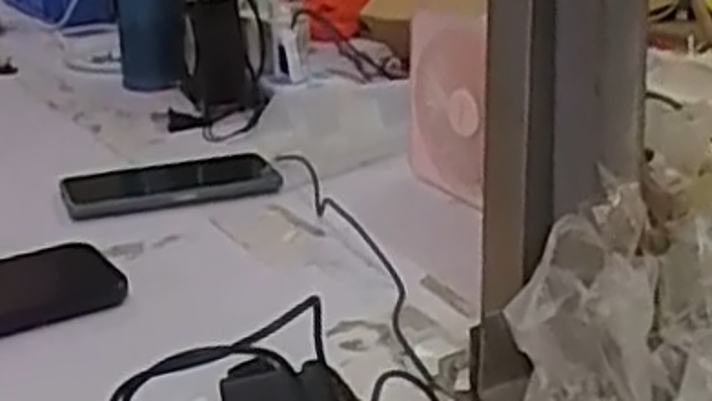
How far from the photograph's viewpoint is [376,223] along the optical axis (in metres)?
0.943

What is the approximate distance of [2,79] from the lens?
1211 mm

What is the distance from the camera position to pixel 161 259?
2.421 feet

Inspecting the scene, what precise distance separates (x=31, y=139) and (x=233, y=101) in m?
0.196

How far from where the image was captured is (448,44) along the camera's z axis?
798 millimetres

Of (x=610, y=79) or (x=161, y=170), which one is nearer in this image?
(x=610, y=79)

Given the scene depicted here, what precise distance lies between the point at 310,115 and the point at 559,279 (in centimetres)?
45.9

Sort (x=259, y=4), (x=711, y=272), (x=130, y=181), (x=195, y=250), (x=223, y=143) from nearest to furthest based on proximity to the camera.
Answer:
(x=711, y=272), (x=195, y=250), (x=130, y=181), (x=223, y=143), (x=259, y=4)

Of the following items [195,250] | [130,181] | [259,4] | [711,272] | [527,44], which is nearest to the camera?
[711,272]

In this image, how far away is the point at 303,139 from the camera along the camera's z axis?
0.919 m

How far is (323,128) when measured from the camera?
92.0cm

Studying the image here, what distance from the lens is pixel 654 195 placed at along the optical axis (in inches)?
20.77

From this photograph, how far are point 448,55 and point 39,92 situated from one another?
22.04 inches

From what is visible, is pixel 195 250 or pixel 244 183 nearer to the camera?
pixel 195 250

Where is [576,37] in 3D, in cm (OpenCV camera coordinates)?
(10.2, -7.5, 51.1)

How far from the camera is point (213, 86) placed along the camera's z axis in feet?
3.554

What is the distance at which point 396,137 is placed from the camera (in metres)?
0.930

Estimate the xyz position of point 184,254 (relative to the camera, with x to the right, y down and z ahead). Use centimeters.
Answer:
(-11.8, 3.7, 75.3)

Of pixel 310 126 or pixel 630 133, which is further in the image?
pixel 310 126

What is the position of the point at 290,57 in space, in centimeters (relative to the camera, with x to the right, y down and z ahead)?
(-6.2, -13.6, 103.3)

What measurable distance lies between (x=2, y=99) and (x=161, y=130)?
264 mm

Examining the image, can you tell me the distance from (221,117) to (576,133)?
0.552 metres

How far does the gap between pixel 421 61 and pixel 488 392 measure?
33.2cm
